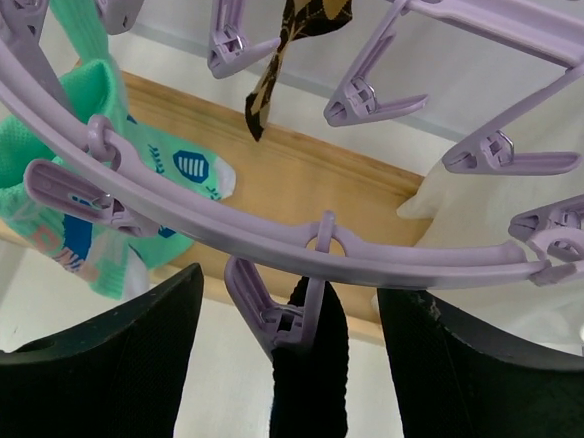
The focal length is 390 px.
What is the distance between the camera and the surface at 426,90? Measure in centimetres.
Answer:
Close to 60.9 centimetres.
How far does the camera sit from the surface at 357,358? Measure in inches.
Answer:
19.6 inches or so.
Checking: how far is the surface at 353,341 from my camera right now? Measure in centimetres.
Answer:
It's roughly 50.5 centimetres from the lens.
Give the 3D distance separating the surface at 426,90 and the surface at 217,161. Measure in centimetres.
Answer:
Around 34.8 centimetres.
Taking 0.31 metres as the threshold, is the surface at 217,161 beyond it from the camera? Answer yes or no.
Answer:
yes
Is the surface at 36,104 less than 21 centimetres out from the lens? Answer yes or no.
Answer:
yes
